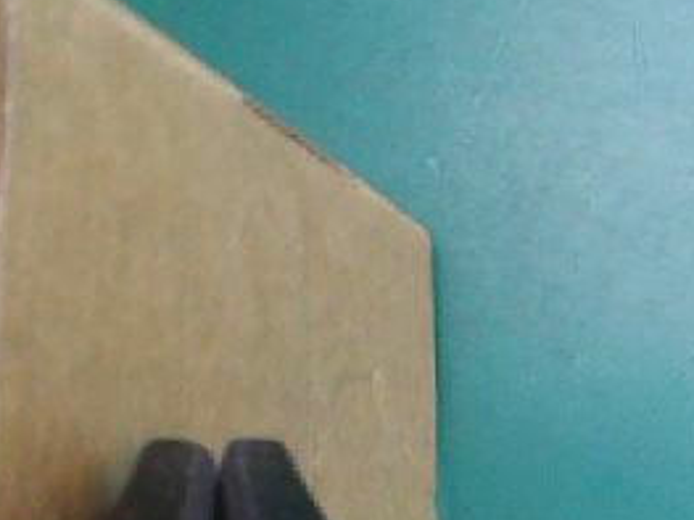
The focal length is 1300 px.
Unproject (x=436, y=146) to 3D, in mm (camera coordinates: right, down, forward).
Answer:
(19, -25, 286)

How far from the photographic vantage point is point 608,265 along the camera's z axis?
0.277 m

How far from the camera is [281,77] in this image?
29.5 centimetres

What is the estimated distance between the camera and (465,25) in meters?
0.288

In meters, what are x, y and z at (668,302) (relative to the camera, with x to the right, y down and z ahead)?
(0.064, 0.008, 0.273)

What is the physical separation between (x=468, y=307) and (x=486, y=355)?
11mm

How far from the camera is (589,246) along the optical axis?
27.8 centimetres

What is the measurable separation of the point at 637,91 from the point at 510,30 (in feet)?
0.096

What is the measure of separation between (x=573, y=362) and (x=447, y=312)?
2.8 cm

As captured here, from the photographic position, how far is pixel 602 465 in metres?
0.273

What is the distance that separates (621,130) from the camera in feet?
0.916

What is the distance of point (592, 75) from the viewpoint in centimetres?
28.2

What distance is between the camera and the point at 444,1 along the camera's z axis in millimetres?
289

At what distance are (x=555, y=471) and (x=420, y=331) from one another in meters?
0.041

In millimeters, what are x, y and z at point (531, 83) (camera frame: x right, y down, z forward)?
(39, -38, 284)

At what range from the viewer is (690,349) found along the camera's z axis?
0.271m
